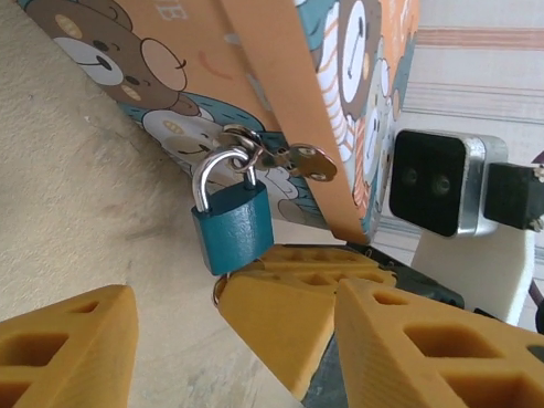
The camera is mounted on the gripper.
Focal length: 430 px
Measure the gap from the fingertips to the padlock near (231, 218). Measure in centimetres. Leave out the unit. 4.3
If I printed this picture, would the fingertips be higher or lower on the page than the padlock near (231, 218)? lower
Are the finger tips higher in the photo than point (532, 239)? no
